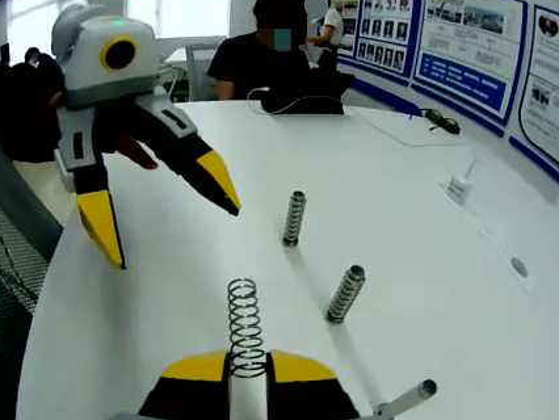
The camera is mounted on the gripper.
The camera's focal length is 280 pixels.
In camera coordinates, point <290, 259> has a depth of 26.3 centimetres.
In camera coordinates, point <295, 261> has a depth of 26.0 centimetres.
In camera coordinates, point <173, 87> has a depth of 195.2 centimetres.
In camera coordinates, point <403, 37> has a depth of 234.9 centimetres.
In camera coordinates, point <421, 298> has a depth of 23.8 centimetres.
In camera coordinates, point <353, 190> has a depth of 38.4 centimetres.
